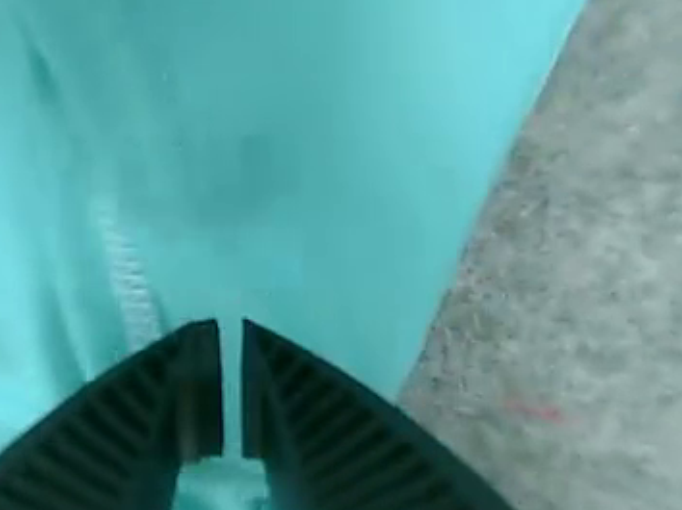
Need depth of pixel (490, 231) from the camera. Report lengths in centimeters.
about 16.8cm
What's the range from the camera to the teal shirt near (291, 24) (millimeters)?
about 146mm
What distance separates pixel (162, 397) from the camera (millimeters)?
about 113mm
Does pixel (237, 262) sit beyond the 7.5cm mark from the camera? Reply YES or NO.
YES
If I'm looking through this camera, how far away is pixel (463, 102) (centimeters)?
about 15.7cm
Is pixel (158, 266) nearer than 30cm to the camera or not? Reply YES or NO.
YES
